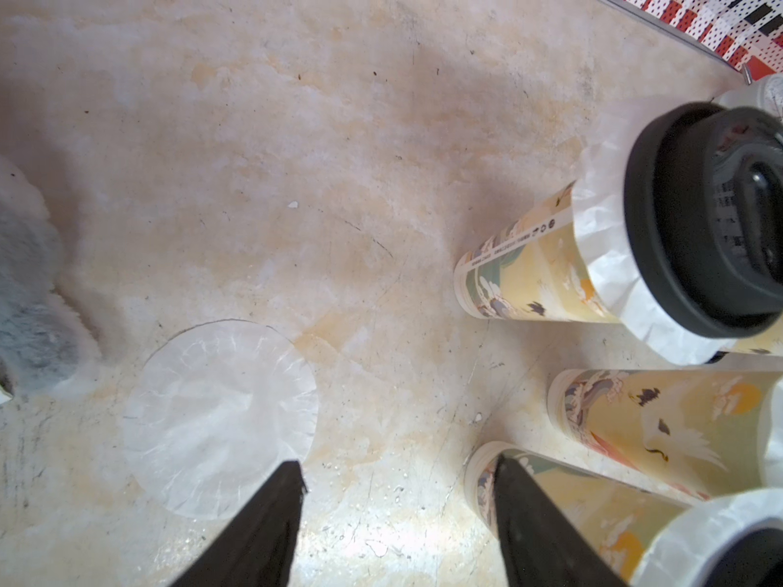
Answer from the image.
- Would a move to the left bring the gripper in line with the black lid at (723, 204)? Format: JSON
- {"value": false}
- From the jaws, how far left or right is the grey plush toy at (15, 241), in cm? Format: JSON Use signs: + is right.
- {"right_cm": -19.2}
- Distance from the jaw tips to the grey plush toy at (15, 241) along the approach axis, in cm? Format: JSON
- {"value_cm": 9.6}
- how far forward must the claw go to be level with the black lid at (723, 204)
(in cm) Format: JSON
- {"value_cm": 5.0}
